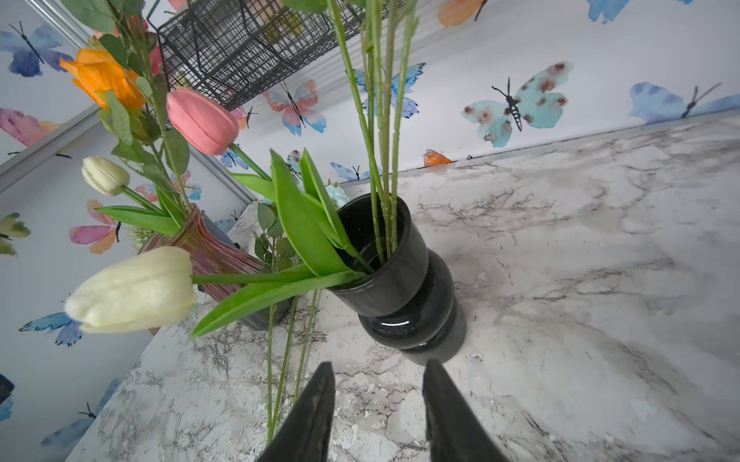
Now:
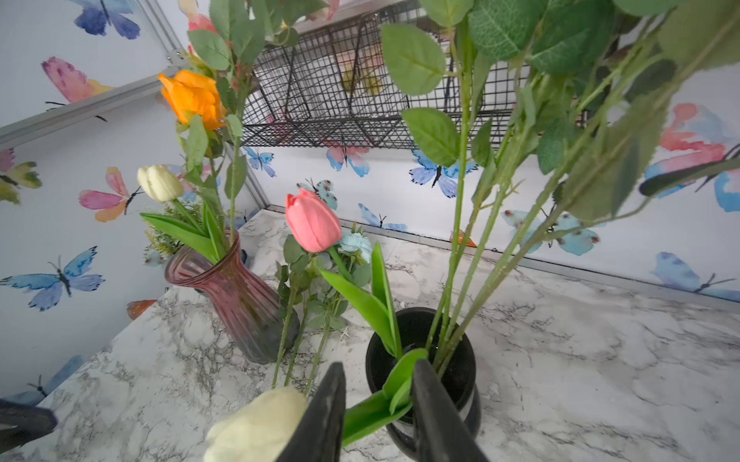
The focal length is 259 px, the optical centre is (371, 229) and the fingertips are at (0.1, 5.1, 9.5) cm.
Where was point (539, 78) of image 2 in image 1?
out of view
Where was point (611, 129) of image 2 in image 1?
out of view
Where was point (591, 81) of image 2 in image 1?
out of view
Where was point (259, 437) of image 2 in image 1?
[121, 277]
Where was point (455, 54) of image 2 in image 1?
out of view
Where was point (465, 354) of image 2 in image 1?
[404, 219]
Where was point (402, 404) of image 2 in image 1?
[327, 267]
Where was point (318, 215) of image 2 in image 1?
[198, 105]
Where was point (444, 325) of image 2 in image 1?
[383, 201]
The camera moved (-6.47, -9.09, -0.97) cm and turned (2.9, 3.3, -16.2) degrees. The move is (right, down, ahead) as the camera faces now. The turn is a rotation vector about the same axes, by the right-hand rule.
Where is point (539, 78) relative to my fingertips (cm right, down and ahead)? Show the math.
Same point in image 1: out of view, so can't triangulate
Depth: about 16.5 cm
Right of the camera: about 10.7 cm
Down from the camera: about -9.0 cm
From the fingertips = (right, down, depth) - fingertips = (10.7, -9.0, 16.5) - (0.1, 5.1, 9.5) = (10.6, -14.1, 7.0) cm
Between the fingers? no
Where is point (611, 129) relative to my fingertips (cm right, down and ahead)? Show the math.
Same point in image 1: out of view, so can't triangulate
Depth: about 11.8 cm
Right of the camera: about 10.9 cm
Down from the camera: about -4.3 cm
From the fingertips = (right, down, depth) - fingertips = (10.9, -4.3, 11.8) - (0.1, 5.1, 9.5) = (10.8, -9.4, 2.3) cm
Between the fingers? no
